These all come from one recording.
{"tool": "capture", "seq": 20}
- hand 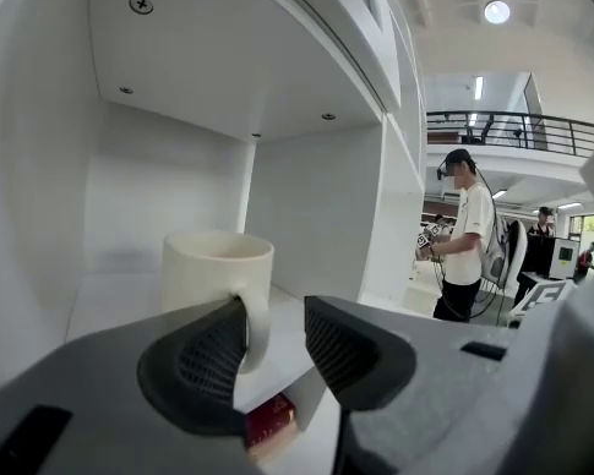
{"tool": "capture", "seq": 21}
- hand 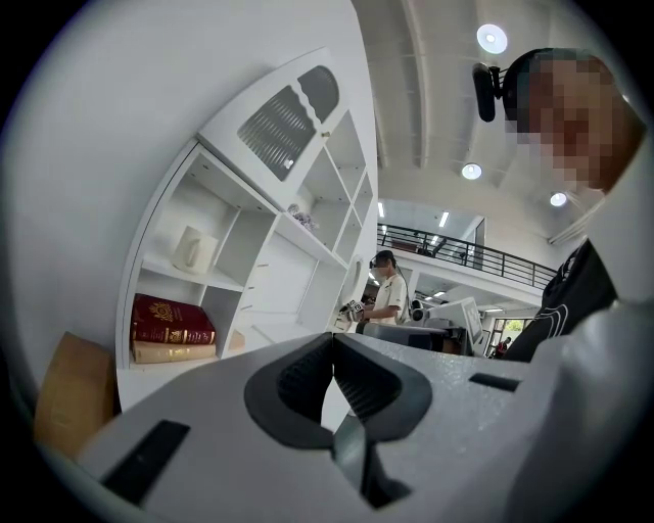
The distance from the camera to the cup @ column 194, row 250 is 10.1 inches.
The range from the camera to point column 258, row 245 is 16.6 inches.
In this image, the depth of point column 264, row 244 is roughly 16.5 inches.
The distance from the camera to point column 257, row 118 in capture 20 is 7.6 inches.
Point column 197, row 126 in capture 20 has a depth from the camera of 9.0 inches.
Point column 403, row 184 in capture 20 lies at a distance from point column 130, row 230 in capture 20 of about 27.5 inches.
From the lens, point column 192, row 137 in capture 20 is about 9.1 inches away.
